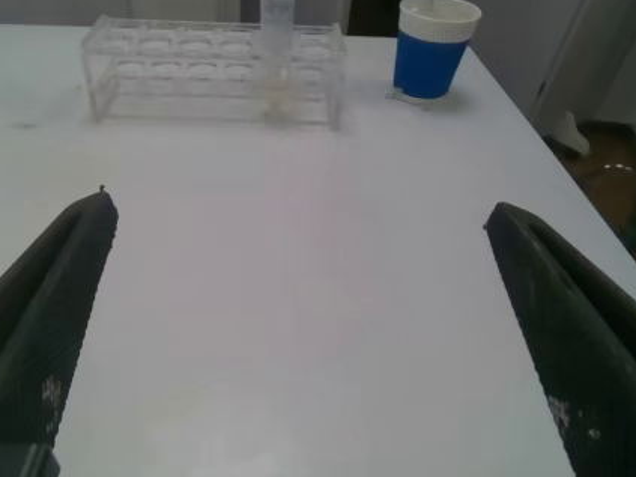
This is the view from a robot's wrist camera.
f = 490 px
Operator: I'm trying to figure out if the spot at (396,72) or the spot at (487,416) is closer to the camera. Which?
Robot: the spot at (487,416)
Operator: How far is the spot at (53,166) from where the picture was taken?
Robot: ~39.1 centimetres
Operator: Less than 12 centimetres between the lens and the spot at (293,419)?
Robot: no
Operator: the spot at (196,12) further than 300 centimetres from cam
Robot: no
